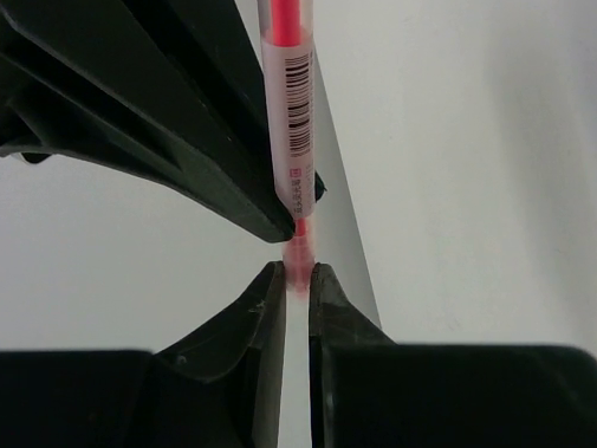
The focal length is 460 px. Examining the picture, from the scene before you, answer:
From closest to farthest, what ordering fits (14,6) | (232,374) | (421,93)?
(232,374) < (14,6) < (421,93)

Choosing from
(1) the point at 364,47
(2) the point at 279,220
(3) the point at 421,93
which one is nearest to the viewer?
(2) the point at 279,220

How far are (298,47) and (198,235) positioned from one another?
598 millimetres

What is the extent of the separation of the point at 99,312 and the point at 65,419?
680mm

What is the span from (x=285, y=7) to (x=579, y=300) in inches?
8.81

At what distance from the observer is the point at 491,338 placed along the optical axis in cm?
33.1

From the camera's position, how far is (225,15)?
0.115 m

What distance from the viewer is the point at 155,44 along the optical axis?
11.2 cm

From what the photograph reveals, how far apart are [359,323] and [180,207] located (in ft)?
1.961

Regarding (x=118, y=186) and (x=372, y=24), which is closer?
(x=372, y=24)

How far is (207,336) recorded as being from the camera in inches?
3.52

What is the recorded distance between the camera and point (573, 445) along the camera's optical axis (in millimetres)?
30

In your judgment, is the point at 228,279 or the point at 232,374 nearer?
the point at 232,374

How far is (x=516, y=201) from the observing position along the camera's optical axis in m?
0.265

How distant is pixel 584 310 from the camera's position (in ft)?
0.750

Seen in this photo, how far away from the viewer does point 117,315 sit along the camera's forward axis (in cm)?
65.4

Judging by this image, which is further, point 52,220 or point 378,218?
point 52,220

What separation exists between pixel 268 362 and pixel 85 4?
82mm

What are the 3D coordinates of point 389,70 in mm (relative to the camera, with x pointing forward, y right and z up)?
(396, 79, 133)

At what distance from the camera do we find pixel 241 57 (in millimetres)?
116

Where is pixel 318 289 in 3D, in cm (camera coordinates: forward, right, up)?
(11.8, 0.5, -1.7)

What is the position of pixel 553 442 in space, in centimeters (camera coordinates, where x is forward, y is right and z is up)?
(3.1, 1.7, -1.5)

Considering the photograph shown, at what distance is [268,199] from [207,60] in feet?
0.118
